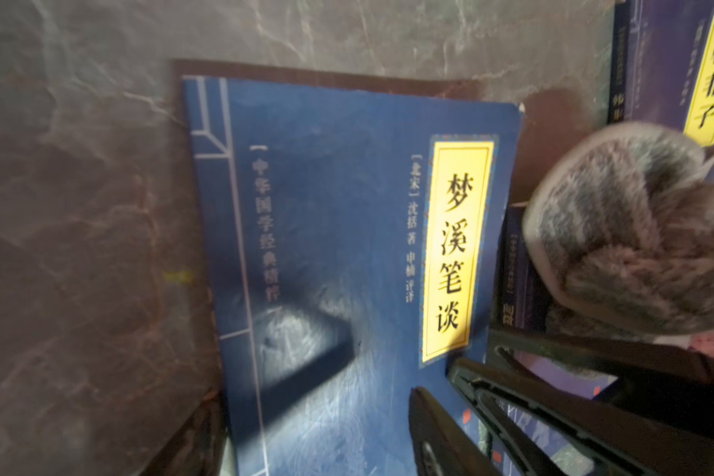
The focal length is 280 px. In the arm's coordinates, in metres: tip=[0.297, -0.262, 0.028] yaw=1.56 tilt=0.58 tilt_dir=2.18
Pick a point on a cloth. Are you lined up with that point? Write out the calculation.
Cloth: pixel (619, 223)
Where the gripper would land: (306, 386)
Gap right in the picture ≈ 0.166 m
Gap up in the picture ≈ 0.052 m
Picture right, in the arm's axes = (cos(yaw), sin(yaw)) = (cos(1.56), sin(1.56)) = (0.011, 1.000)
Picture up, in the arm's axes = (-sin(yaw), cos(yaw)) = (-1.000, 0.011)
Move = gap right · picture right + gap up · picture up = 0.166 · (0.011, 1.000) + 0.052 · (-1.000, 0.011) = (-0.050, 0.167) m
Goal = tip + move = (0.297, -0.262) + (-0.050, 0.167) = (0.247, -0.095) m
Distance to move = √((-0.050)² + 0.167²) = 0.174 m
Lined up (within 0.02 m)? 0.174 ≥ 0.02, so no
